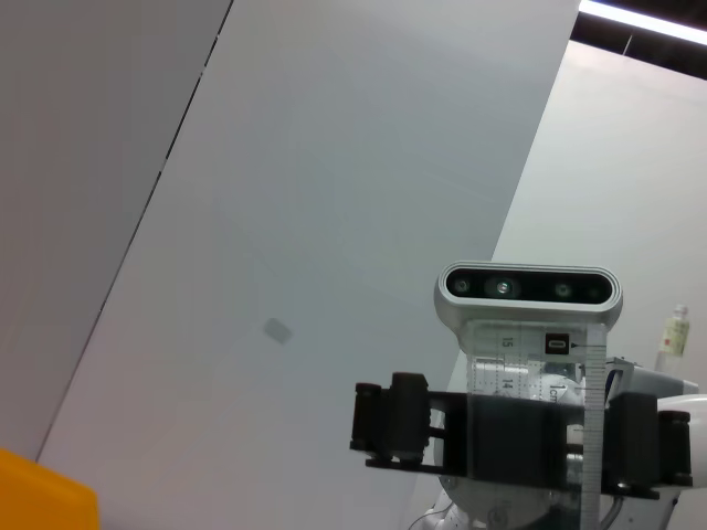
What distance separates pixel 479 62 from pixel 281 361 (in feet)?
1.37

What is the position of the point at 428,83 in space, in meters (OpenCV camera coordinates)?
(0.096, -0.218, 0.793)

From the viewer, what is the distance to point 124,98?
674mm

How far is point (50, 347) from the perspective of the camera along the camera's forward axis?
697 millimetres

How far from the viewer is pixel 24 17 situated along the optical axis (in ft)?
1.66

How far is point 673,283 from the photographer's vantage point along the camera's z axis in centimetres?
227.3

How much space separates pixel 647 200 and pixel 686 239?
0.18 m

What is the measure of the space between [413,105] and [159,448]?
48.6 centimetres

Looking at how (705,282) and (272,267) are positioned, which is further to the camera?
(705,282)

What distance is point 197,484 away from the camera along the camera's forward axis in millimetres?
739

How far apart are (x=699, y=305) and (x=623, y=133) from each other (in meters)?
0.64

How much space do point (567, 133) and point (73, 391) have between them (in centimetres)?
203.8

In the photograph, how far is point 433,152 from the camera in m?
0.78

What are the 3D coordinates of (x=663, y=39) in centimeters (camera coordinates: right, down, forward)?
(123.2, -89.2, 263.9)

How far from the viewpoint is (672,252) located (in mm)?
2290

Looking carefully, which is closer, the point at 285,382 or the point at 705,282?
the point at 285,382

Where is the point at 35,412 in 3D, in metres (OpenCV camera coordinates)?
(-0.326, 0.152, 0.714)

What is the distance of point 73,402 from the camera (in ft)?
2.50

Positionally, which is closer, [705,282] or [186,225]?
[186,225]

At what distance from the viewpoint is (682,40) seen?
2.62 meters

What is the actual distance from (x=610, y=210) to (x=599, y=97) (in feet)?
1.37
